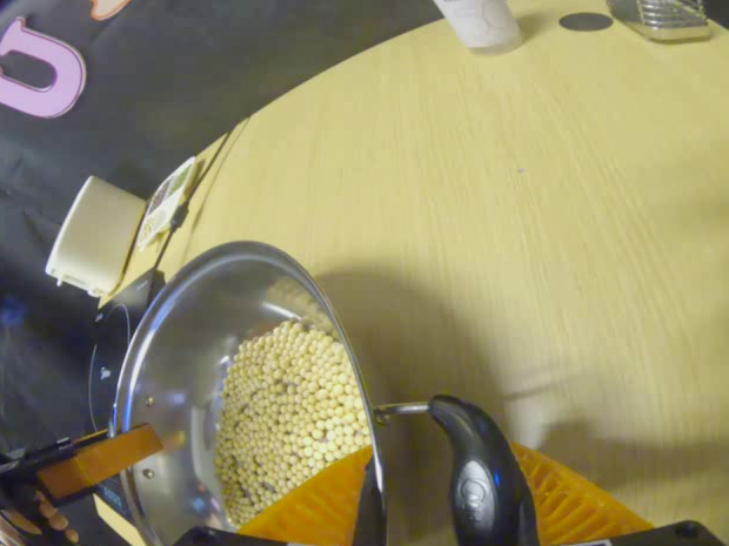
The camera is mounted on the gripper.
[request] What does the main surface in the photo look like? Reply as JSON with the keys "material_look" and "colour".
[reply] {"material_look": "wood grain", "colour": "light yellowish brown"}
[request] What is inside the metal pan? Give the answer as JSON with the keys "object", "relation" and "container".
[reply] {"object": "small round pale yellow beans or balls", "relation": "in", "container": "metal pan"}
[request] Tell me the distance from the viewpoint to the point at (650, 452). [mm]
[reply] 109 millimeters.
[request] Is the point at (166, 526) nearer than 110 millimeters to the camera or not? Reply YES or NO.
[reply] NO.
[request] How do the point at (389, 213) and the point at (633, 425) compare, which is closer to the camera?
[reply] The point at (633, 425).
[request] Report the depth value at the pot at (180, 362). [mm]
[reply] 276 millimeters.
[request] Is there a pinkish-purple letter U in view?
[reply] Yes, at the upper left.
